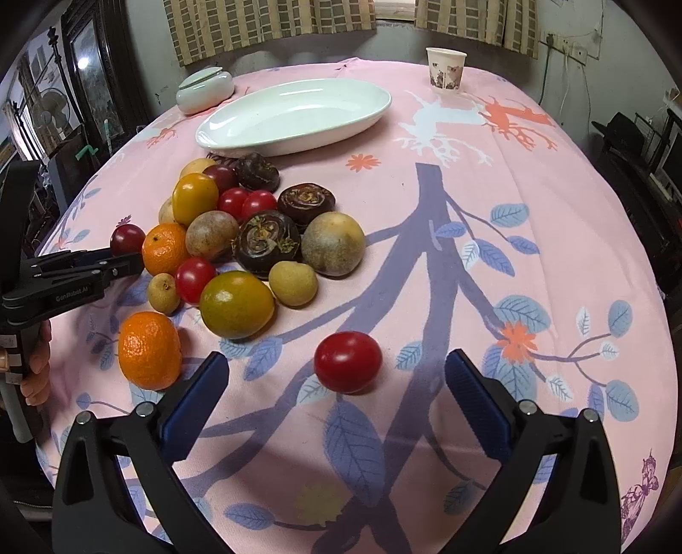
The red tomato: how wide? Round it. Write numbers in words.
Three centimetres

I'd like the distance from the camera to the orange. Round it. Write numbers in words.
Eleven centimetres

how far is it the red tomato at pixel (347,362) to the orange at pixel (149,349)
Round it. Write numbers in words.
Ten centimetres

